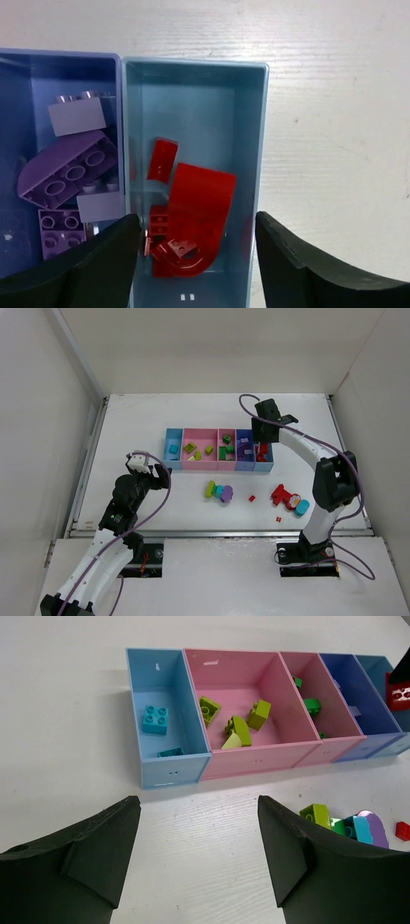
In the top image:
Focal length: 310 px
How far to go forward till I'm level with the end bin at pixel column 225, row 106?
About 10.6 centimetres
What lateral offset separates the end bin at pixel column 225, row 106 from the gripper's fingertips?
Right: 1.9 centimetres
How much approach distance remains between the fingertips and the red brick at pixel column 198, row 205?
About 4.5 centimetres
